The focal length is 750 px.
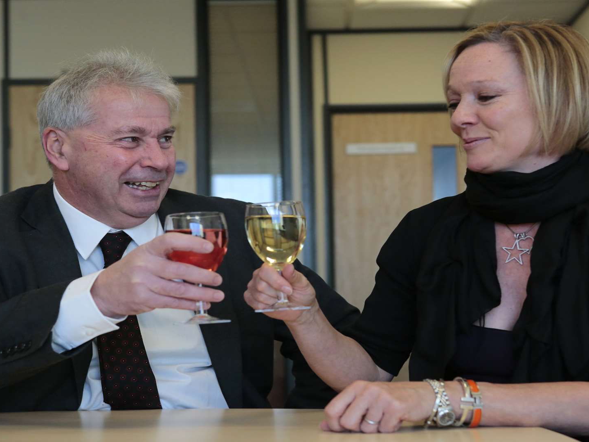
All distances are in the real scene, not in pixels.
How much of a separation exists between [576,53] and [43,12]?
426 centimetres

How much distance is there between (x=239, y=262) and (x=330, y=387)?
1.49 feet

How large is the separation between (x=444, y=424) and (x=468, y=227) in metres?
0.63

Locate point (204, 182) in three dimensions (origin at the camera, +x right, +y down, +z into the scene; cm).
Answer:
(-59, -25, 493)

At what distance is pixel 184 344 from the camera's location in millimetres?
1889

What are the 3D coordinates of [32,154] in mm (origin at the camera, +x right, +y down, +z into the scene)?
(-1743, -445, 5025)

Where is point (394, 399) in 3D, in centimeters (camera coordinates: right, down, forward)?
(16, 28, 118)

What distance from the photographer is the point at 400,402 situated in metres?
1.18

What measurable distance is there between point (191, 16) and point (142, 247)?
13.1 ft

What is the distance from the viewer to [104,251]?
6.35ft

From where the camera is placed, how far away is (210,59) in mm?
4967

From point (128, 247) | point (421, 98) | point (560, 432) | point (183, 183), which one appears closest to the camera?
point (560, 432)

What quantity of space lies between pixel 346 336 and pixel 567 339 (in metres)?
0.51

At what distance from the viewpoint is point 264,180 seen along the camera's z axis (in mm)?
4973

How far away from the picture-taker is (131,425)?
4.25ft

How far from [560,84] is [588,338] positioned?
0.54 meters

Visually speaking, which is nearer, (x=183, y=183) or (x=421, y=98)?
(x=183, y=183)

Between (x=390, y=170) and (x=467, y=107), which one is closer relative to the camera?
(x=467, y=107)

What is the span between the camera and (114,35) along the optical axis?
5.01 m

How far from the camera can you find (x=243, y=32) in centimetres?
492

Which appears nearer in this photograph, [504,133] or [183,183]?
[504,133]

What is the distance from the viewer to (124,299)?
131cm

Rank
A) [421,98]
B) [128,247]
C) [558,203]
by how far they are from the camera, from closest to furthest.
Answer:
[558,203]
[128,247]
[421,98]
